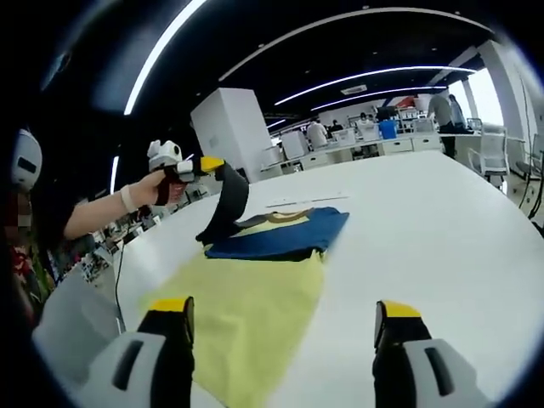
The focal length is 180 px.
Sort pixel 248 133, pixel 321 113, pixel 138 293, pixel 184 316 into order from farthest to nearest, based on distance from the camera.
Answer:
pixel 321 113 > pixel 248 133 > pixel 138 293 > pixel 184 316

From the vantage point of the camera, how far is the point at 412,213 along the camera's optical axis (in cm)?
27.7

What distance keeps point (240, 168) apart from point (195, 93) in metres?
1.899

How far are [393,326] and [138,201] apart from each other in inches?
17.80

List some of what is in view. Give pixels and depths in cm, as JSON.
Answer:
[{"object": "garment", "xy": [280, 234], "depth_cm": 38.3}, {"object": "white table", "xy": [425, 221], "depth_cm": 24.0}, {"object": "yellow template", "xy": [246, 314], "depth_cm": 20.1}]

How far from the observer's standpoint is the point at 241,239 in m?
0.430

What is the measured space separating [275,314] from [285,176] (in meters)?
1.079

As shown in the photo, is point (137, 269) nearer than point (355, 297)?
No

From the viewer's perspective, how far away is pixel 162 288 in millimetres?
318

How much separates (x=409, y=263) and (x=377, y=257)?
0.158ft

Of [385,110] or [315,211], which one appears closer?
[315,211]

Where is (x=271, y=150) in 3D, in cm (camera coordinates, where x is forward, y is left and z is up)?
(267.0, 15.9, 103.8)

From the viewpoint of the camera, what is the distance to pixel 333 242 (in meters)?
0.296

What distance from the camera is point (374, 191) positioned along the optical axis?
440 mm

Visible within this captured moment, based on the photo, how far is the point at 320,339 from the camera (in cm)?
14.3

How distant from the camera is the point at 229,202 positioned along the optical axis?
0.360 meters

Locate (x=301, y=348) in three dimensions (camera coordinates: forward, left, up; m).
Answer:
(0.139, -0.019, -0.128)

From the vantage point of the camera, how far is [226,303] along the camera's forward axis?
0.231m
